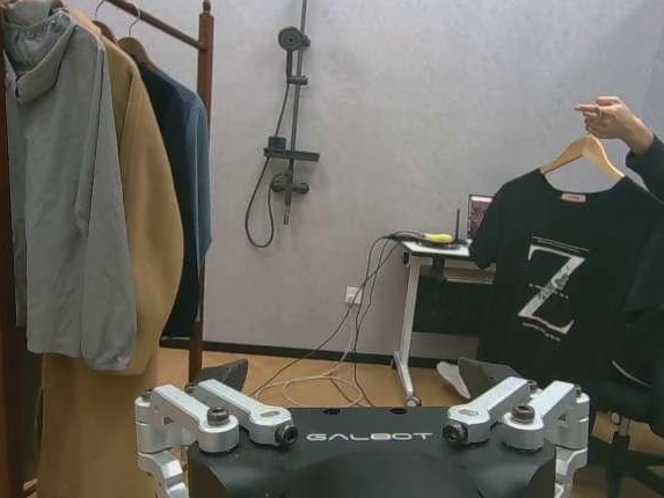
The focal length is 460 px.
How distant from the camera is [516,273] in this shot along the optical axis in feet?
3.528

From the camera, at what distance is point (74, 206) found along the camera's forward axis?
847mm

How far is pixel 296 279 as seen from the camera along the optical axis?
96.12 inches

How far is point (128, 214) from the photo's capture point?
89.9 centimetres

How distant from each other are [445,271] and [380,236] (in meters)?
0.508

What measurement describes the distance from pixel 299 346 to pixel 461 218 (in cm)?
111.7

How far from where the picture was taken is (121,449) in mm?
973

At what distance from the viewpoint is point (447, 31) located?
227.6cm

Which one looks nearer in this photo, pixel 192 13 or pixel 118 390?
pixel 118 390

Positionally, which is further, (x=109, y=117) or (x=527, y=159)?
(x=527, y=159)

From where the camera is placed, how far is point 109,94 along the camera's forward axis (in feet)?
2.711

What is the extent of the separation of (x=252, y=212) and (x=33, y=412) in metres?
1.459

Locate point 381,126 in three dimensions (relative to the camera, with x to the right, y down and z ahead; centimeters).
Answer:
(25.4, -62.1, 233.7)

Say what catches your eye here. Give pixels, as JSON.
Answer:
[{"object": "wooden hanger", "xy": [584, 155]}]

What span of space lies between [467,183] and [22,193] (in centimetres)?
200.7

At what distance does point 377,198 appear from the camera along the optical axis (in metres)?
2.391

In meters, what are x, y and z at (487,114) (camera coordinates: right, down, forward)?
(0.794, -0.689, 2.342)

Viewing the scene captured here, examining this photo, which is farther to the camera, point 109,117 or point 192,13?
point 192,13
